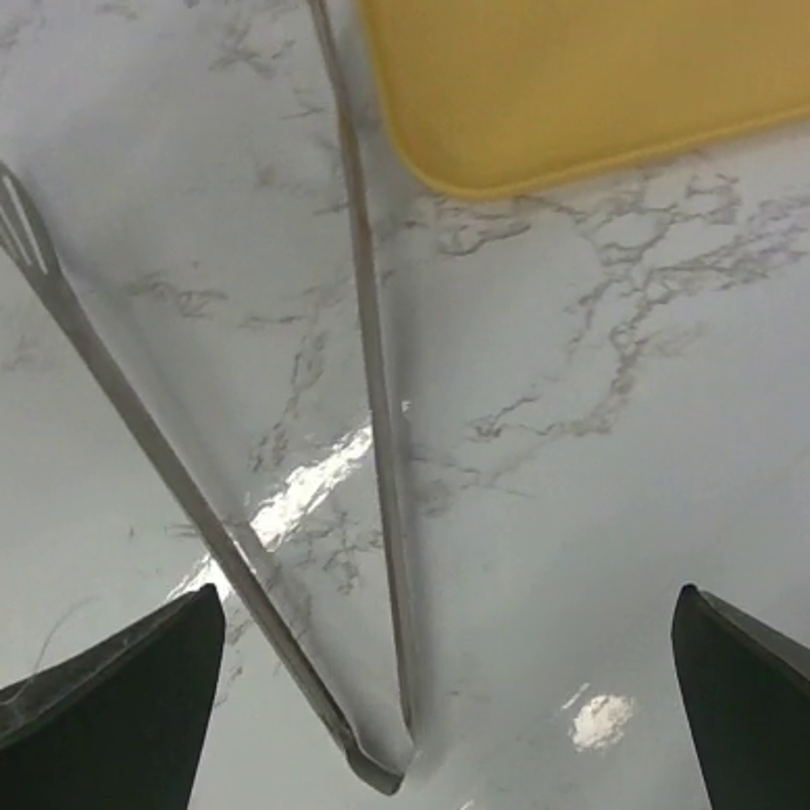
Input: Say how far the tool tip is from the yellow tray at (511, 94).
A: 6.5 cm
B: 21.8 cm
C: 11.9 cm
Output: B
